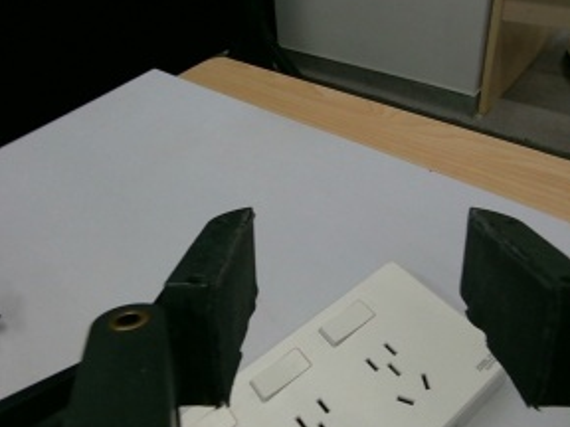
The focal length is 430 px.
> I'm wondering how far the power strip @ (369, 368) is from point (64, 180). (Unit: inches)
Roughly 13.5 inches in a straight line.
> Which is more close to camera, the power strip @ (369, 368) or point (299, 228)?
The power strip @ (369, 368), by the look of it.
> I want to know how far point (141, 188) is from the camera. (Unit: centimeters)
I'd estimate 39.1 centimeters.
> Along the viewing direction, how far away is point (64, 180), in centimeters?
It's roughly 42.2 centimeters from the lens.
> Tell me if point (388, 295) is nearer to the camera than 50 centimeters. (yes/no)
yes
